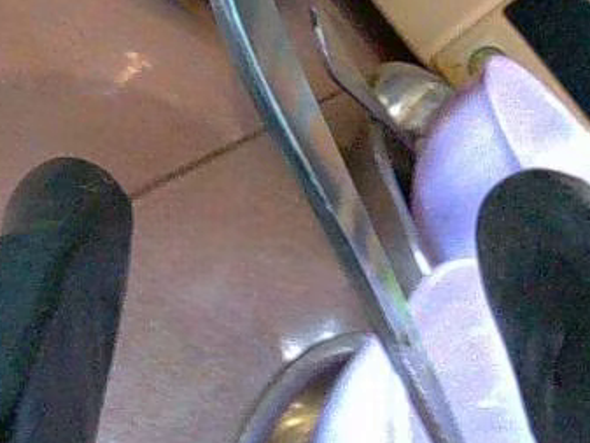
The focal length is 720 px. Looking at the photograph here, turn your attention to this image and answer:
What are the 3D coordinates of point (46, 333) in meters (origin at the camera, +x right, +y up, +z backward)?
(-0.022, -0.010, -0.063)

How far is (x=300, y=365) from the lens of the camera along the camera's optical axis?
0.19m

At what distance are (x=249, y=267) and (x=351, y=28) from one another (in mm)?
187

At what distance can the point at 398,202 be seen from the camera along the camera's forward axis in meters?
0.23

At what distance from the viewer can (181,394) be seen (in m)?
0.16

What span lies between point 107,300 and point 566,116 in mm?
262

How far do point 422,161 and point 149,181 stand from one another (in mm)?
96

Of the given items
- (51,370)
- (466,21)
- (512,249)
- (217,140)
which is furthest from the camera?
(466,21)

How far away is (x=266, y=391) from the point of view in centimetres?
17.9

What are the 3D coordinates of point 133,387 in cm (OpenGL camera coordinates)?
(-3.5, -3.5, -15.2)

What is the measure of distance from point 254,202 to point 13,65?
8.3cm

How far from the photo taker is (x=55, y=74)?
18.4cm

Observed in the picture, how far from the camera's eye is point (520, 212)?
9.5cm

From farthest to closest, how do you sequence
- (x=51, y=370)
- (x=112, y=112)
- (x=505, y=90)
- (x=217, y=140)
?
1. (x=505, y=90)
2. (x=217, y=140)
3. (x=112, y=112)
4. (x=51, y=370)

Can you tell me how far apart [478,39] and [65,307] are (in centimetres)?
29.9

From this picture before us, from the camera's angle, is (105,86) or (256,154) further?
(256,154)

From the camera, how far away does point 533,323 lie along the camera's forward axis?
0.287ft

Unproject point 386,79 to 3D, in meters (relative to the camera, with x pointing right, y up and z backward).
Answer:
(0.035, 0.055, -0.274)

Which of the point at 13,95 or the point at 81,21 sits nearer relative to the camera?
the point at 13,95

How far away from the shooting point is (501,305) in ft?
0.31

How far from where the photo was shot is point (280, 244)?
221 millimetres

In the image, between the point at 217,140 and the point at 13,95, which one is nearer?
the point at 13,95

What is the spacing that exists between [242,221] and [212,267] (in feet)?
0.08
